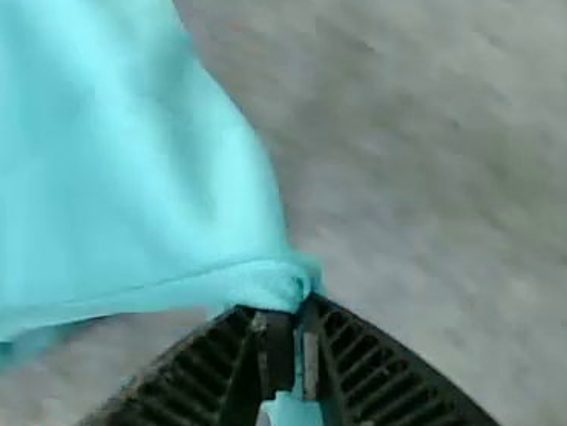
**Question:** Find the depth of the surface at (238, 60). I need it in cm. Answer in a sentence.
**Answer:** In camera coordinates, the surface at (238, 60) has a depth of 28.8cm.

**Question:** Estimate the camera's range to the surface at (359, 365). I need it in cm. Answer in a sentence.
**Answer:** The surface at (359, 365) is at a depth of 10.7cm.

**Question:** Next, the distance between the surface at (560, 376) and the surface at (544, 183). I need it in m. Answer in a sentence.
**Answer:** From the surface at (560, 376) to the surface at (544, 183) it is 0.078m.

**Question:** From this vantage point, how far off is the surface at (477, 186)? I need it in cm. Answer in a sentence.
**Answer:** The distance from the camera to the surface at (477, 186) is 27.8cm.

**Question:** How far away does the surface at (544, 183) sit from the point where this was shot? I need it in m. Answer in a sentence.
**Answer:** Along the camera's viewing axis, the surface at (544, 183) is 0.277m out.

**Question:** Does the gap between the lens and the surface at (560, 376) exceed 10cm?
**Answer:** yes

